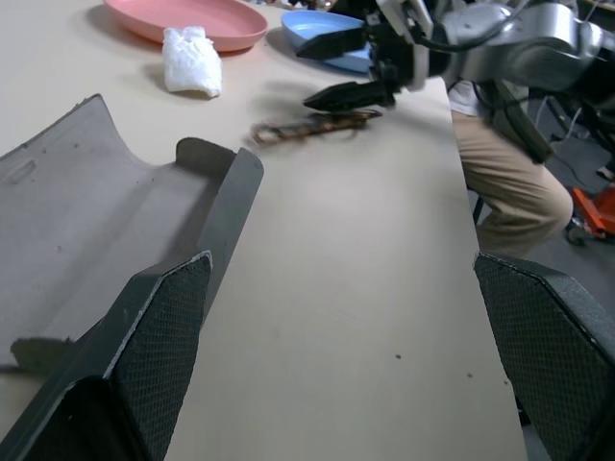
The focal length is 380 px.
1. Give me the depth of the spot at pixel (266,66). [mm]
About 419 millimeters
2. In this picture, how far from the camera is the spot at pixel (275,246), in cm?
About 22 centimeters
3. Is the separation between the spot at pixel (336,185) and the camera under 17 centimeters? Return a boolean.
False
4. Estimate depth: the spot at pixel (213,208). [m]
About 0.18 meters
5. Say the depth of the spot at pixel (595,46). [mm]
About 324 millimeters
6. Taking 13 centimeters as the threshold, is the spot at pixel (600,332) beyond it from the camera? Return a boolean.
False
